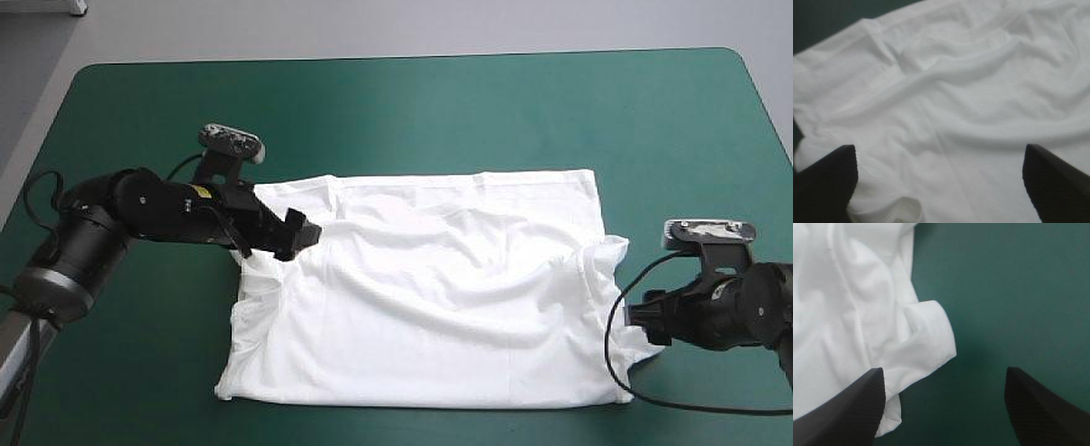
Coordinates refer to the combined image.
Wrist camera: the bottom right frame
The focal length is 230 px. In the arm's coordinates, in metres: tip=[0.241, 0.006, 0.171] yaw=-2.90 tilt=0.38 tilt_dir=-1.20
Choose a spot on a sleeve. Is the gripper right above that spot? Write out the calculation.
Sleeve: at (927, 334)
Going straight down, the gripper lands at: (946, 362)
Error right in the image ≈ -0.016 m
Error up in the image ≈ 0.024 m
Image right, in the arm's axes = (cos(yaw), sin(yaw)) = (cos(-2.90), sin(-2.90)) = (-0.971, -0.239)
Image up, in the arm's axes = (-sin(yaw), cos(yaw)) = (0.239, -0.971)
Move = error right × image right + error up × image up = -0.016 × (-0.971, -0.239) + 0.024 × (0.239, -0.971) = (0.021, -0.019) m
Target = tip + move = (0.241, 0.006) + (0.021, -0.019) = (0.262, -0.013) m
Length of the move = √(0.021² + (-0.019)²) = 0.028 m
Lined up (within 0.02 m)? 0.028 ≥ 0.02, so no
